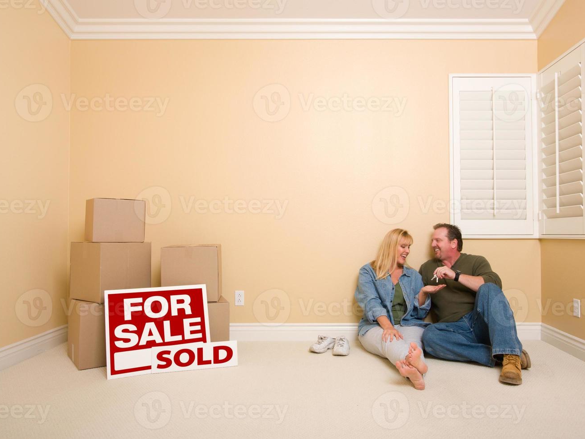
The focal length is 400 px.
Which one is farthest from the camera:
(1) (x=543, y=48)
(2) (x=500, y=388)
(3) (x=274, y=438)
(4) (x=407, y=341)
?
(1) (x=543, y=48)

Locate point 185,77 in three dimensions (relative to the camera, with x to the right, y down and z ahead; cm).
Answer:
(-84, -112, 318)

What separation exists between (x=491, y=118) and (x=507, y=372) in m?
1.91

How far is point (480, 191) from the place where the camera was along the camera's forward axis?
119 inches

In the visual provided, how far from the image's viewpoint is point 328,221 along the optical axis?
10.2ft

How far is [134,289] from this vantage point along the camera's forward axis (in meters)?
2.49

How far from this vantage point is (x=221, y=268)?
306 centimetres

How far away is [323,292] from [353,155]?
110 cm

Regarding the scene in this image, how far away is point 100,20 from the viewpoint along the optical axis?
125 inches

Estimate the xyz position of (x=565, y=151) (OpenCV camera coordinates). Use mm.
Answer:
(1875, -465, 2647)

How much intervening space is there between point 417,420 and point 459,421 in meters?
0.18

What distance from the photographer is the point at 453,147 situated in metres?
3.05

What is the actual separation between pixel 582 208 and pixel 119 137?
334 centimetres

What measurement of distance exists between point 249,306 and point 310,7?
2305 millimetres

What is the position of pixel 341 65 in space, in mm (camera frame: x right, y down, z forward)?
(388, -1216, 3127)

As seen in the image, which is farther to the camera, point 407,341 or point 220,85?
point 220,85

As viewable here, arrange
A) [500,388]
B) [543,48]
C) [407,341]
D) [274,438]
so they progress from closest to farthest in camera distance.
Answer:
[274,438]
[500,388]
[407,341]
[543,48]

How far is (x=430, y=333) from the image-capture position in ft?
8.15

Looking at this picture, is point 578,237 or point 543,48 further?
point 543,48

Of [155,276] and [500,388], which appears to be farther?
[155,276]

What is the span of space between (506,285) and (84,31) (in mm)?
3849

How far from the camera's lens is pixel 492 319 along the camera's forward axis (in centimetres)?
224

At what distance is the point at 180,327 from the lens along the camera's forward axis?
2468 mm
